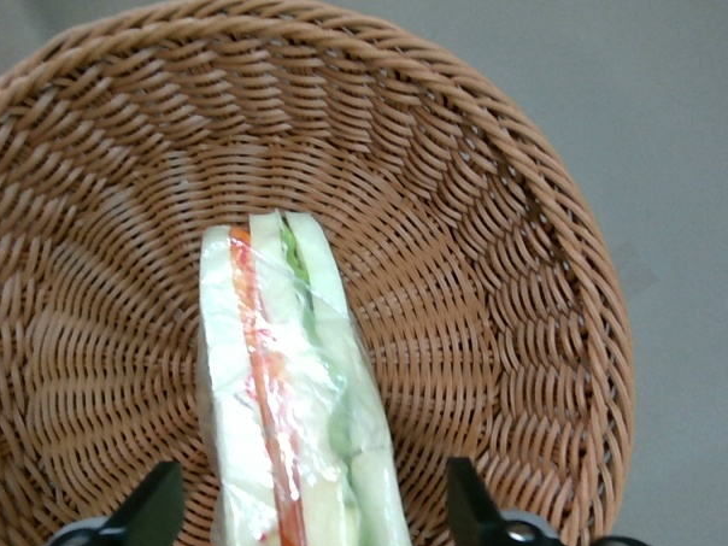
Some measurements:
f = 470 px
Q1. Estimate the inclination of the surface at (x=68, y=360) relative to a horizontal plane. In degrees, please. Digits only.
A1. 6

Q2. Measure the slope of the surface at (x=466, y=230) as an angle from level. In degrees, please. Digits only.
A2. 65

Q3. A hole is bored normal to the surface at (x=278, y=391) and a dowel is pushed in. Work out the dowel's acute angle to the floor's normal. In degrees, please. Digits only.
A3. 28

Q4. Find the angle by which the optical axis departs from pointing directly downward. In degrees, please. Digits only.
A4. 4

